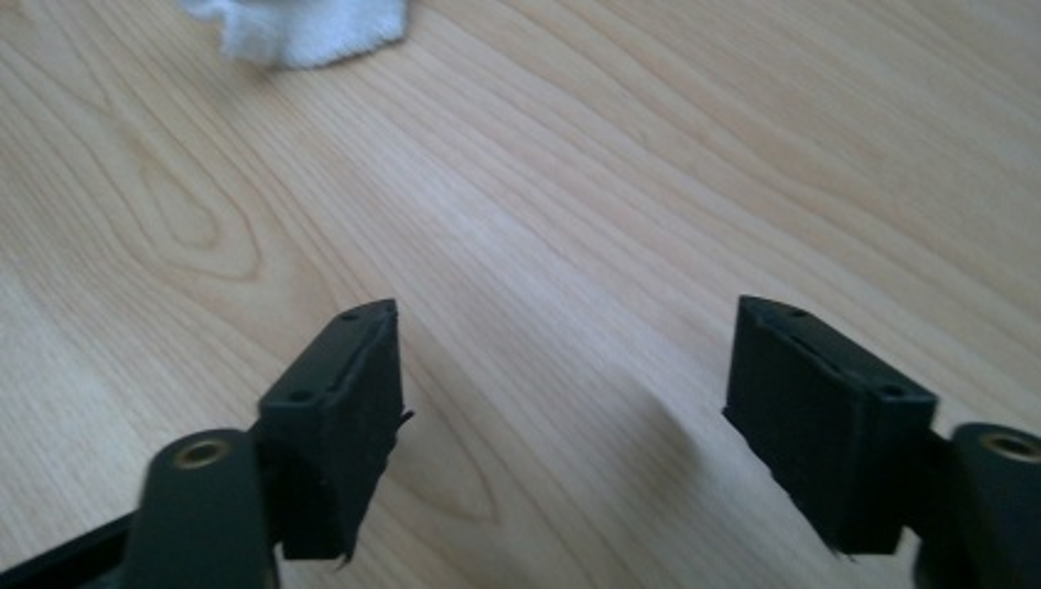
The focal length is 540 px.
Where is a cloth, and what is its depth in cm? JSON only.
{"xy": [305, 30], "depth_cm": 15.9}
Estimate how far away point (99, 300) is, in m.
0.117
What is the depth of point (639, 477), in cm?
11.0
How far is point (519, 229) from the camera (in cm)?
13.5
